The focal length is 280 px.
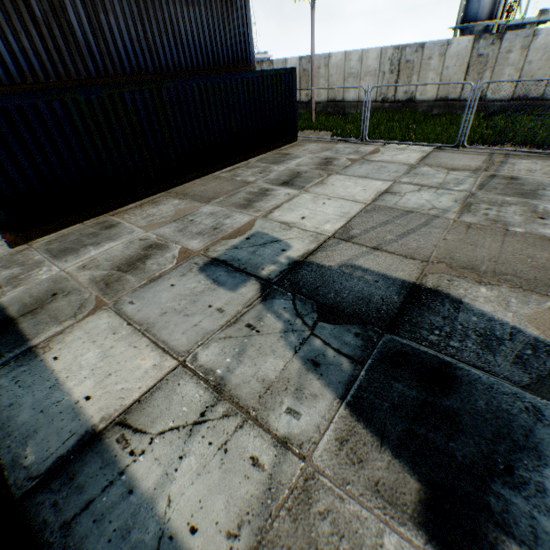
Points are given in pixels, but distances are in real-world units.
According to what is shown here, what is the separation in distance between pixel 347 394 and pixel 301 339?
3.13ft

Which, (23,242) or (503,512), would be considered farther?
(23,242)

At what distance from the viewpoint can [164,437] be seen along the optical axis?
9.77 feet

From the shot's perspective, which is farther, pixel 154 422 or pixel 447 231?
pixel 447 231

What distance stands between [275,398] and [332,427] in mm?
692

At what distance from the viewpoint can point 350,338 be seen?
153 inches

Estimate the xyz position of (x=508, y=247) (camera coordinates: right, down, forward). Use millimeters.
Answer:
(4390, -518, 5360)

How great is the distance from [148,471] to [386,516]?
7.13 feet

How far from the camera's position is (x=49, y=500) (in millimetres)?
2593

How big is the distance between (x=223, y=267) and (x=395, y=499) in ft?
13.8

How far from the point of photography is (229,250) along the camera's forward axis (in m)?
6.04

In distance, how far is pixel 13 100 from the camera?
240 inches

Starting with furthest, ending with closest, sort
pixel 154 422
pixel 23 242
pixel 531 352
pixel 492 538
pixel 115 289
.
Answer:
pixel 23 242 > pixel 115 289 > pixel 531 352 > pixel 154 422 > pixel 492 538

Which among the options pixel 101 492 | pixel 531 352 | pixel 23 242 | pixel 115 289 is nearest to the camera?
pixel 101 492

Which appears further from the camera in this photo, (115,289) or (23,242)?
(23,242)

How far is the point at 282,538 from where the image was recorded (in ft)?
7.45

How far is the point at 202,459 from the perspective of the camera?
9.13ft

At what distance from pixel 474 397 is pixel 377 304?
5.46 feet

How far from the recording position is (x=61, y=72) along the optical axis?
27.7ft

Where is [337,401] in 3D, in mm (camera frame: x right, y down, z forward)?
(693, 1404, 3167)

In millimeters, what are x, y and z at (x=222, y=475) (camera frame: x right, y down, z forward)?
(-490, 1880, 2657)

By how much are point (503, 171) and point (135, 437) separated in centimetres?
1119

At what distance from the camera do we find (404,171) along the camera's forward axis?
30.5 ft
